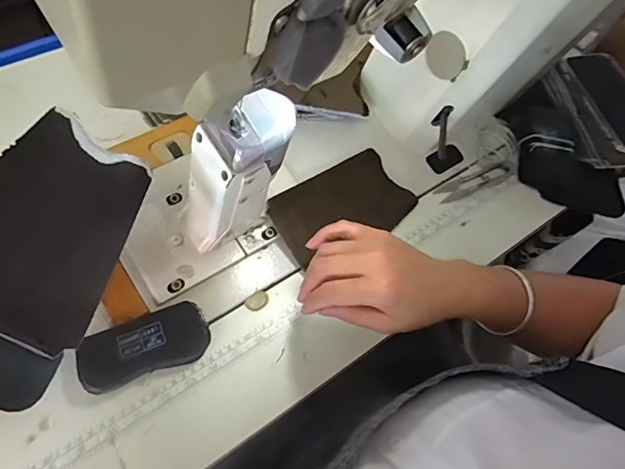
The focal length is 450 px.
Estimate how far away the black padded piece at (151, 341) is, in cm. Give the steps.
Edges: (77, 370), (208, 324)
Real size ≈ 13.0 cm
Size in pixels = √((208 - 77)² + (370 - 324)²) = 139 px
Distance = focal length · real size / size in pixels = 450 · 13.0 / 139 = 42.1 cm
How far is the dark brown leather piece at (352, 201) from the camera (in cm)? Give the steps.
Edges: (291, 252), (411, 191)
Real size ≈ 15.2 cm
Size in pixels = √((411 - 291)² + (252 - 191)²) = 135 px
Distance = focal length · real size / size in pixels = 450 · 15.2 / 135 = 50.7 cm
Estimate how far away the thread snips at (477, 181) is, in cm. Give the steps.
Edges: (433, 193), (508, 167)
Real size ≈ 9.9 cm
Size in pixels = √((508 - 433)² + (193 - 167)²) = 79 px
Distance = focal length · real size / size in pixels = 450 · 9.9 / 79 = 56.4 cm
